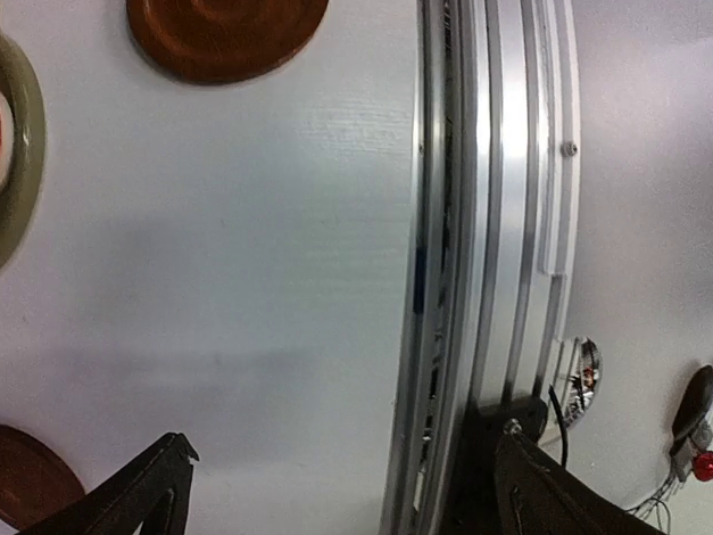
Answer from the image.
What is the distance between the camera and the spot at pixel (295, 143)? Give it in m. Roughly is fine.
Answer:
I'd estimate 0.20 meters.
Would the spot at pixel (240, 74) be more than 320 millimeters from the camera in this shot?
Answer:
no
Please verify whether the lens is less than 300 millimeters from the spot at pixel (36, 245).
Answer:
yes
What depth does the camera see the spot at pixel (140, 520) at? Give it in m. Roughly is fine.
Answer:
About 0.06 meters from the camera.
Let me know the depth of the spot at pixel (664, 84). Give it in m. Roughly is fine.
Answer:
Its depth is about 0.26 meters.
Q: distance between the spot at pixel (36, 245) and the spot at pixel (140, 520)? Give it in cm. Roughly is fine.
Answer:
18 centimeters
